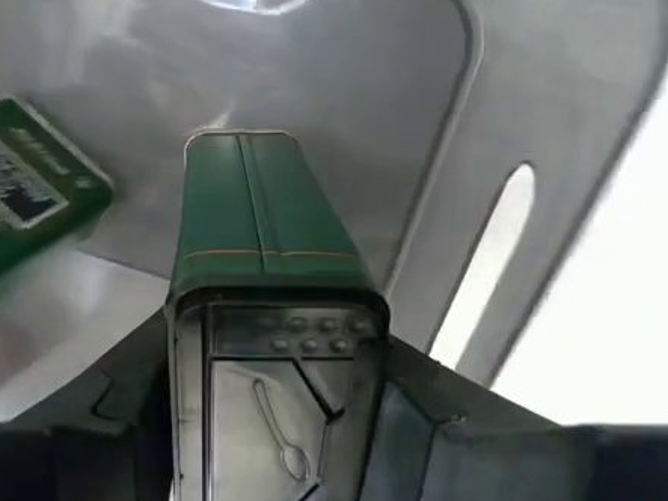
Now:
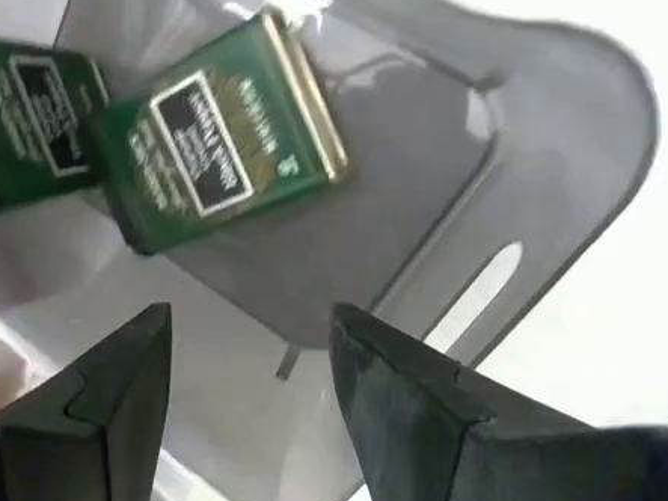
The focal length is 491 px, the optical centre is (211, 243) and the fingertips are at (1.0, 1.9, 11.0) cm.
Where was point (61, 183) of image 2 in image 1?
[34, 235]
